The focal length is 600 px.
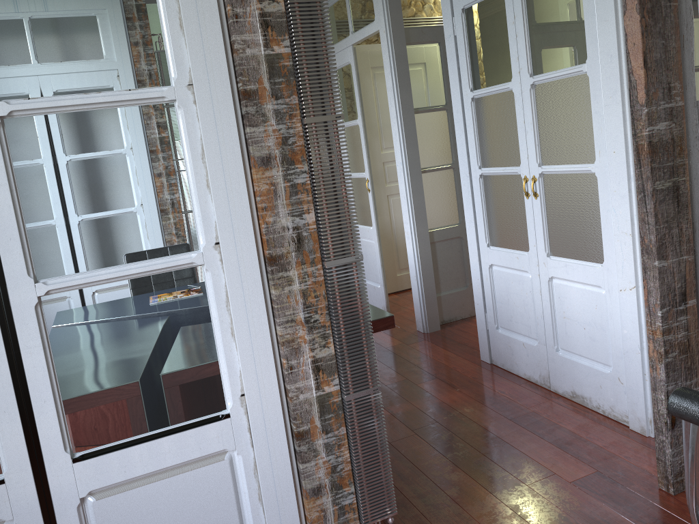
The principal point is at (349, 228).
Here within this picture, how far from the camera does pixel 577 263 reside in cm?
283

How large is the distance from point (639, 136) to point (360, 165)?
307cm

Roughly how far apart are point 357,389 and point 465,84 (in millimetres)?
2178

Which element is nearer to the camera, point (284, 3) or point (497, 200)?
point (284, 3)

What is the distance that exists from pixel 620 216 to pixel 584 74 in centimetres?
63

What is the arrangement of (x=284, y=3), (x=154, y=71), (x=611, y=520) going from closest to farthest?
(x=154, y=71), (x=284, y=3), (x=611, y=520)

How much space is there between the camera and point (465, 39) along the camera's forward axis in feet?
10.9

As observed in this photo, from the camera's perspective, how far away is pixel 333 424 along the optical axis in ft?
5.74

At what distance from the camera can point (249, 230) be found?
1627 mm

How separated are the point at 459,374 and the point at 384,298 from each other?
1.48 meters

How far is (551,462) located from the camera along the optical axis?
251cm

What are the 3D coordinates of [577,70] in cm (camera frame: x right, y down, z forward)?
(99, -68, 261)

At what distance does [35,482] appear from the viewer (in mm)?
1479

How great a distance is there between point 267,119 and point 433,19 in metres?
4.49

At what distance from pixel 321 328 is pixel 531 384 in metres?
1.98

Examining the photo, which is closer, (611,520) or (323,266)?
(323,266)

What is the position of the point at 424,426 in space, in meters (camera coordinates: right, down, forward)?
(0.37, 0.98, 2.98)

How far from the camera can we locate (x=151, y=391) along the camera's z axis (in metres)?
1.59

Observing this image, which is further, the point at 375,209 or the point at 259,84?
the point at 375,209

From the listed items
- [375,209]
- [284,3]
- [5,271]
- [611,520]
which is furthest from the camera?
[375,209]

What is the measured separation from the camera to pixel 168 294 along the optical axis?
1585 mm

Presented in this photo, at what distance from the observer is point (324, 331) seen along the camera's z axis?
1.72 meters

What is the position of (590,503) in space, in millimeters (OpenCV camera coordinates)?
(882, 1008, 2215)
